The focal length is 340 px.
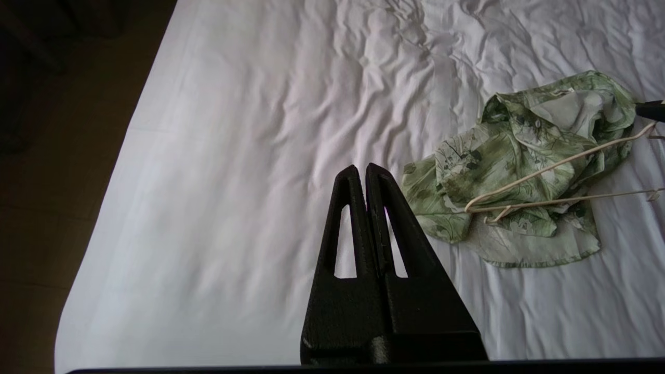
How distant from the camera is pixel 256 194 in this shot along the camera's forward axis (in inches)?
20.01

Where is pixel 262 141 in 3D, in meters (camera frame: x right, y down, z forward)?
(-0.113, -0.080, 0.537)

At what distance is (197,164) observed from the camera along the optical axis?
0.504 metres

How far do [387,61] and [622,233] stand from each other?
528mm

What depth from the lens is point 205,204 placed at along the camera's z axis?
0.488 metres

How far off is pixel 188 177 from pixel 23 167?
2.859 ft

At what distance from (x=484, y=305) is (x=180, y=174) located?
0.510 metres

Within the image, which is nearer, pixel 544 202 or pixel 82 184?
pixel 544 202

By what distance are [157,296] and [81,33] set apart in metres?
1.188

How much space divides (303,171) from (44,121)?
1025 millimetres

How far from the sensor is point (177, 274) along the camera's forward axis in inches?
17.76

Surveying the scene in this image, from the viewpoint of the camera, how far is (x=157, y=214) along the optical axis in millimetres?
471

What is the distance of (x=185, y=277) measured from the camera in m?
0.452

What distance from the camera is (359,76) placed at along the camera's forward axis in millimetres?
609

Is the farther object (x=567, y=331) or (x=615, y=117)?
(x=615, y=117)

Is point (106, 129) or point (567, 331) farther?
point (106, 129)

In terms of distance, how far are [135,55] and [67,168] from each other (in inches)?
17.95

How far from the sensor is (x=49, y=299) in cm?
89.9

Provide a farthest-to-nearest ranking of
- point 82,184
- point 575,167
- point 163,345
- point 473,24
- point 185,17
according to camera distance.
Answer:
point 82,184
point 473,24
point 185,17
point 575,167
point 163,345

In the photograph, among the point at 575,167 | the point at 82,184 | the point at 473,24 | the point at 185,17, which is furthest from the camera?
the point at 82,184

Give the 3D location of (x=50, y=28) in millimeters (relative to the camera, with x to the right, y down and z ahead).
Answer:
(-937, -541, 1100)

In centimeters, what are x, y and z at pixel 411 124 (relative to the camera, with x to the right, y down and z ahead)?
(14.2, -12.0, 60.0)

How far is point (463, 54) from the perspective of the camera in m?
0.671
